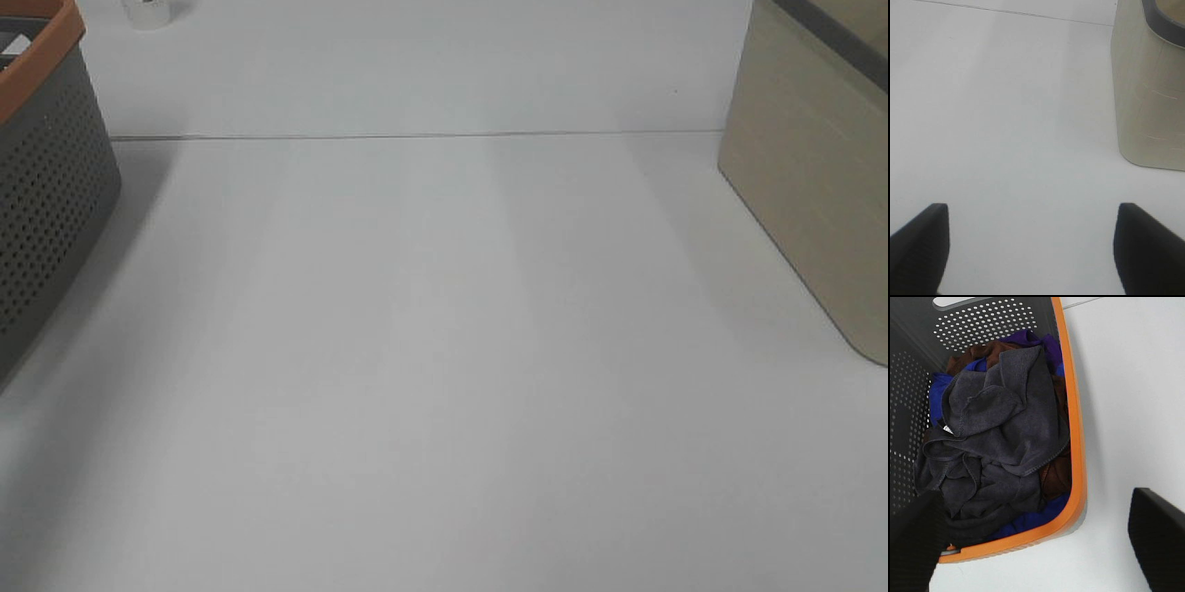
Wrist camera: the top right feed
Question: How far in the gripper's pointing direction does the beige bin located at (x=1180, y=106) lie beyond the fingertips?
A. 11.6 cm B. 2.8 cm C. 5.7 cm D. 23.7 cm
Answer: D

Question: How far apart sideways are the gripper tips and the beige bin located at (x=1180, y=106), and in what direction?
A. 16.2 cm to the left B. 16.2 cm to the right
Answer: B

